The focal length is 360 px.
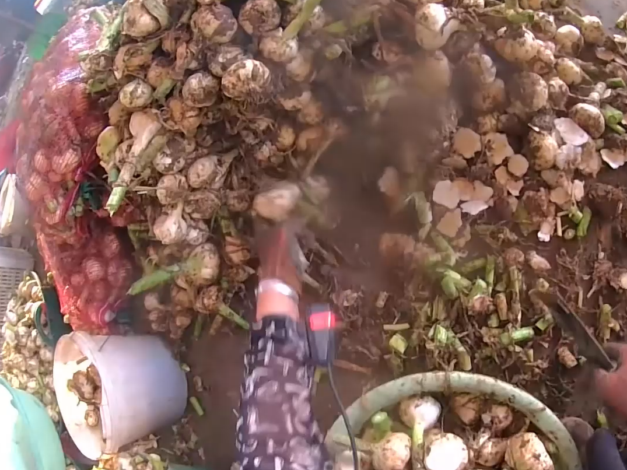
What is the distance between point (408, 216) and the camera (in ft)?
1.730

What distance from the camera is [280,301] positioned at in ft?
1.410

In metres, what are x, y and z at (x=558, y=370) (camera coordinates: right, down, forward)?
(0.336, 0.180, 0.386)

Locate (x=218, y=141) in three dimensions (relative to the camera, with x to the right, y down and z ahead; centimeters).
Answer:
(-15.6, -15.2, 55.3)

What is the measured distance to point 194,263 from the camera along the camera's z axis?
582 millimetres

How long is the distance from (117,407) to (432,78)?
69.7 cm

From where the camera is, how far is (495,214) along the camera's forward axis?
0.462 meters

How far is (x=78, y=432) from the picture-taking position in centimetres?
56.1

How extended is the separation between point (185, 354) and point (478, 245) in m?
0.609

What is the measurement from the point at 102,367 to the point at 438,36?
0.696 m

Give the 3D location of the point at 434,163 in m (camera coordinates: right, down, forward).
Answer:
(0.168, -0.106, 0.491)

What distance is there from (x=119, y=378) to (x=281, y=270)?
0.375 m

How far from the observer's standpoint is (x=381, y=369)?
1.643 ft

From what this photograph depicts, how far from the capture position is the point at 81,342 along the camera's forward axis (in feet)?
1.798

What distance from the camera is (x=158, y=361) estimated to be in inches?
24.90

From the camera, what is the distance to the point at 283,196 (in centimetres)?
50.1
